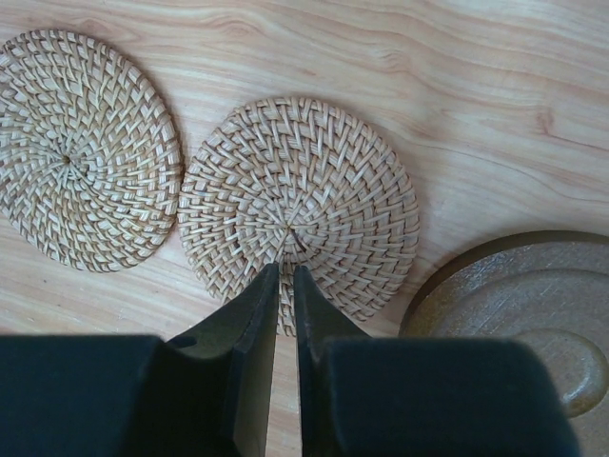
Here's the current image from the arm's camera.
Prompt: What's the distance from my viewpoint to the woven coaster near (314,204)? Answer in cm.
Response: Approximately 14.2cm.

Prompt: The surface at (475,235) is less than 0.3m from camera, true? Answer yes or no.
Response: Yes.

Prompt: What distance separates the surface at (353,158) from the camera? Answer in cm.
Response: Approximately 13.4cm.

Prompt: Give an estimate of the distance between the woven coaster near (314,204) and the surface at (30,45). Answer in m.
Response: Approximately 0.135m.

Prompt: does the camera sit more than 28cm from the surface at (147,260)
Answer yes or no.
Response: No.

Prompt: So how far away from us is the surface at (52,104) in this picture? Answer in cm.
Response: Approximately 15.8cm.

